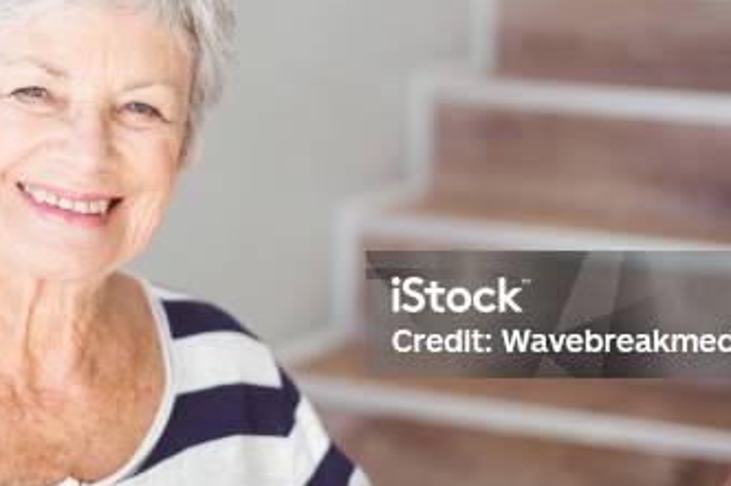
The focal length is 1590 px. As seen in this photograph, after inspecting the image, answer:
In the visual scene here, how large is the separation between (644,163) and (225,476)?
1.63m

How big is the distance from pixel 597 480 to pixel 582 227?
1.62 ft

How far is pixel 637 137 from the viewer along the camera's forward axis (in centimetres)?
283

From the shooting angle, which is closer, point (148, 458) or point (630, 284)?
point (148, 458)

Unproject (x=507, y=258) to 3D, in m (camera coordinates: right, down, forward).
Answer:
(0.14, 0.01, 1.56)

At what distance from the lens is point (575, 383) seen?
2627 mm

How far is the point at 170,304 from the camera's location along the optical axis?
1438 millimetres

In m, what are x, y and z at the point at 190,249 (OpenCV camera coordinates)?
(-0.26, 0.01, 2.40)

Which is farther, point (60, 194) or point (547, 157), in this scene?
point (547, 157)

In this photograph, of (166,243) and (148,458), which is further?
(166,243)

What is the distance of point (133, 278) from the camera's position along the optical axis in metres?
1.45

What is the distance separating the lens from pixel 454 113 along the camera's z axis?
300 cm

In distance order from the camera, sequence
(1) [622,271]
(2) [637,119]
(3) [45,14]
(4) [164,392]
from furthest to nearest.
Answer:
(2) [637,119] > (1) [622,271] > (4) [164,392] > (3) [45,14]

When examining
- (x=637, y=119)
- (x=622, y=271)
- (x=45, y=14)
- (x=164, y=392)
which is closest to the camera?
(x=45, y=14)

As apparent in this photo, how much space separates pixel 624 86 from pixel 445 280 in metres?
1.59

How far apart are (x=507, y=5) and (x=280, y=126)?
29.8 inches

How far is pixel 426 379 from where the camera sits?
262 centimetres

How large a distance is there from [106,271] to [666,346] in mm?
600

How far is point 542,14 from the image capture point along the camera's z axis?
3142 mm

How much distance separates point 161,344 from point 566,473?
1.16 meters

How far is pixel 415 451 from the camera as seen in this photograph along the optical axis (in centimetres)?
251

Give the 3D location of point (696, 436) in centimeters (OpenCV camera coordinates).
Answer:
(48, 28, 238)

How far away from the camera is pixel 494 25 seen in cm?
322
